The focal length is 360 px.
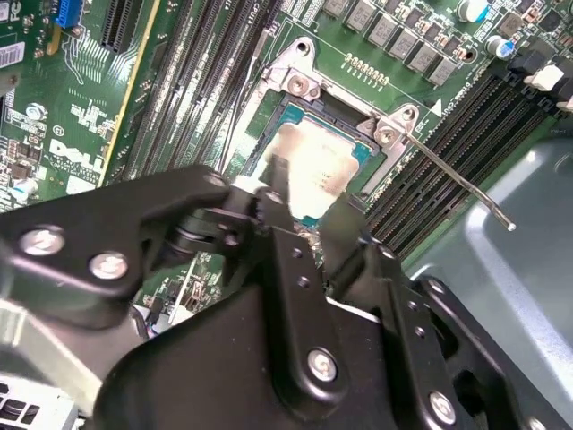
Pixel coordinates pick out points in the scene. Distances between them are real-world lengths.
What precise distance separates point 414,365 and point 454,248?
0.134 m

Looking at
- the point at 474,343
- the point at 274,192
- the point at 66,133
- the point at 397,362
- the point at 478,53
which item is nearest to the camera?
the point at 397,362

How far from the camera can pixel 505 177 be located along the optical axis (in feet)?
0.588

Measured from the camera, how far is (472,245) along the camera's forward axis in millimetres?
181

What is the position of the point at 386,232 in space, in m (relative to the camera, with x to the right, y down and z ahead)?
(0.056, 0.011, 0.196)

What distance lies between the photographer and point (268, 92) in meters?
0.155

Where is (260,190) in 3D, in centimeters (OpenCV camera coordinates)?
(-0.8, -0.7, 11.5)

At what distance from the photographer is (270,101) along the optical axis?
0.157 metres

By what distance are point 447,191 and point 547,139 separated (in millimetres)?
50

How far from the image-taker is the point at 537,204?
6.38 inches

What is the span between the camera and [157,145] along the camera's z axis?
167 mm

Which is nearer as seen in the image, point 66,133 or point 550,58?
point 550,58

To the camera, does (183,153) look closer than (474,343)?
No

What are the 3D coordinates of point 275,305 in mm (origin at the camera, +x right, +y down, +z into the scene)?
(-2, 19, 73)

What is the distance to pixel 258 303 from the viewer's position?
0.253 feet

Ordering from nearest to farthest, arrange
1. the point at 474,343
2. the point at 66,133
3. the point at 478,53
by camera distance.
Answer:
the point at 474,343 → the point at 478,53 → the point at 66,133

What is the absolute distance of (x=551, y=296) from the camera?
0.455 feet

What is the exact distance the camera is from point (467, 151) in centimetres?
17.0

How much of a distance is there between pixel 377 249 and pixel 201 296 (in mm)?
142

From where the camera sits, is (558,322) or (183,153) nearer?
(558,322)

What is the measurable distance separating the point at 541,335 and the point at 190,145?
16.7cm

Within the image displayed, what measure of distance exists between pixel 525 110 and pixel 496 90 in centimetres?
1.7

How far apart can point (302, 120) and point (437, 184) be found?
79mm
